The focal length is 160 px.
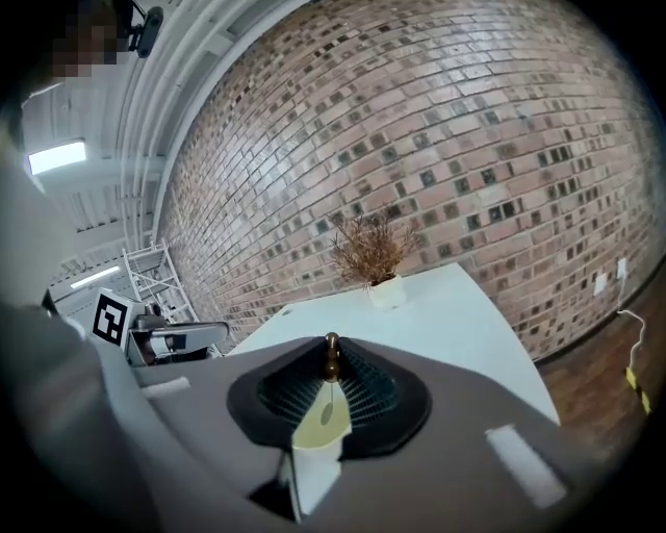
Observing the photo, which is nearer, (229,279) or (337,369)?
(337,369)

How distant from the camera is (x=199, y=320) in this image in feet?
5.780

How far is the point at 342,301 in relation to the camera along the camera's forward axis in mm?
575

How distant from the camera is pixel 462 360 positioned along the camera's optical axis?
169mm

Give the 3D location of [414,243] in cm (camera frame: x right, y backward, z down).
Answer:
(27.2, -49.2, -6.4)

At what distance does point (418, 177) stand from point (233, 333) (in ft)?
5.937

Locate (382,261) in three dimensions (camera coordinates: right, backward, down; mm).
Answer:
(113, -354, -1)

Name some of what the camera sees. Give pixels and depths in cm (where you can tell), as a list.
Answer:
- cup (317, 429)
- spoon (330, 361): 9.7 cm

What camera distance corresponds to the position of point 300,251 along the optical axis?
0.683m

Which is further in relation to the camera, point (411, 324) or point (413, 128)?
point (413, 128)

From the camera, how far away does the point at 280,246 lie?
0.721m

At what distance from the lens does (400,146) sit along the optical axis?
16.29 inches

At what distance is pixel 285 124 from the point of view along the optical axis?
524 millimetres

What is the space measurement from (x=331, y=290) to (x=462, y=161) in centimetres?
67.9

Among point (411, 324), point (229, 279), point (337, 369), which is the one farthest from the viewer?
point (229, 279)

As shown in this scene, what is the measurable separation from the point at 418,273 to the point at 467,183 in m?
0.335

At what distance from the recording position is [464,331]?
8.36 inches

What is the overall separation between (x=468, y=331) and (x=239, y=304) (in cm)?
127.6
